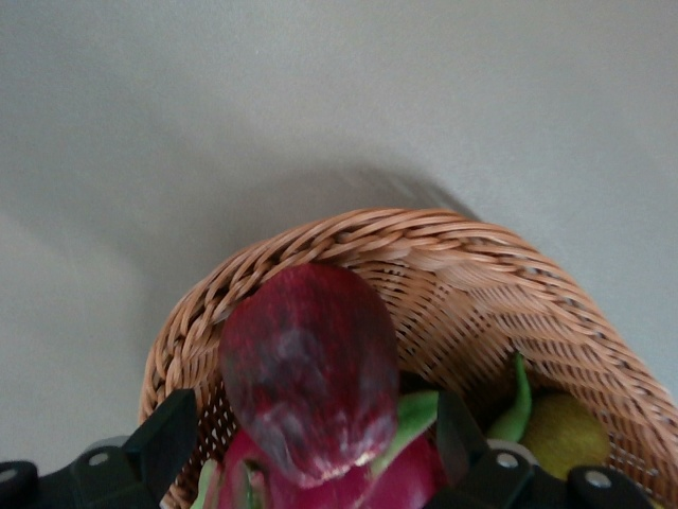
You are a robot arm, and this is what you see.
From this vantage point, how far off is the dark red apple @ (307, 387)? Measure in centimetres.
14 centimetres

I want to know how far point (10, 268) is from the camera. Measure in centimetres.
23 centimetres

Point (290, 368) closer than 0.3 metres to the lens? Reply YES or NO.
YES

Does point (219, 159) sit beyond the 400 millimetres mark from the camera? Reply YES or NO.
NO

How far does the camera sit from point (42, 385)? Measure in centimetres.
26 centimetres

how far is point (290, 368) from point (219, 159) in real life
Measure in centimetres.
13 centimetres

